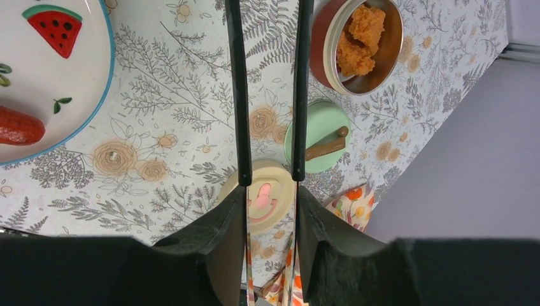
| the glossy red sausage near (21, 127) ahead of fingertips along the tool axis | 7.0cm. |
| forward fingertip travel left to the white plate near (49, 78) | 11.1cm. |
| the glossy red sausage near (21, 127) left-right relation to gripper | Left. |
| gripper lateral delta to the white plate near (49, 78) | Left 18.3cm. |
